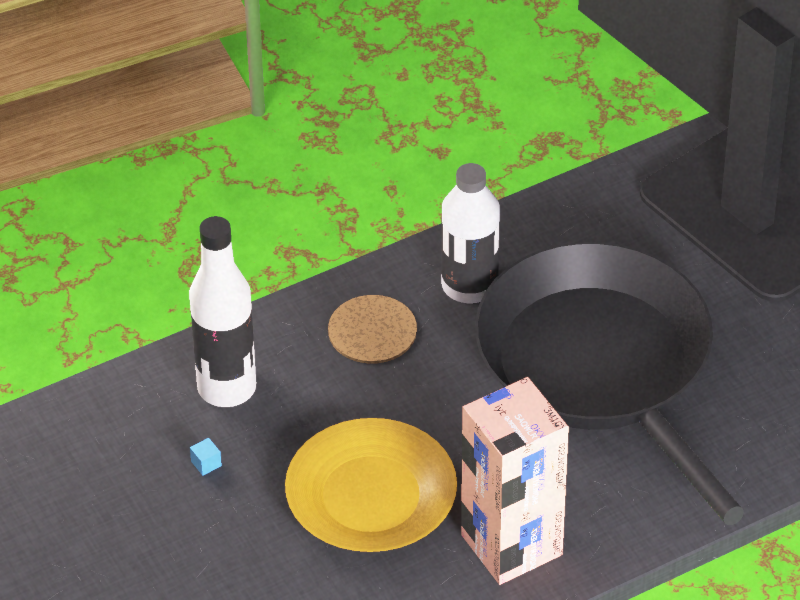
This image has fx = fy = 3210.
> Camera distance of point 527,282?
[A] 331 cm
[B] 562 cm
A
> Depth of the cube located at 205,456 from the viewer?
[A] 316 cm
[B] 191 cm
A
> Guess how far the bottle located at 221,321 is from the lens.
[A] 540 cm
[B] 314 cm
B
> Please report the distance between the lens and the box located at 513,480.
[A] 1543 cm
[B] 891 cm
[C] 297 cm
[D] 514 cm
C
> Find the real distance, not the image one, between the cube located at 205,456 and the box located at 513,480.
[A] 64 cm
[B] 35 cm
B
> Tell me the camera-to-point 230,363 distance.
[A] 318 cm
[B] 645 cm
A
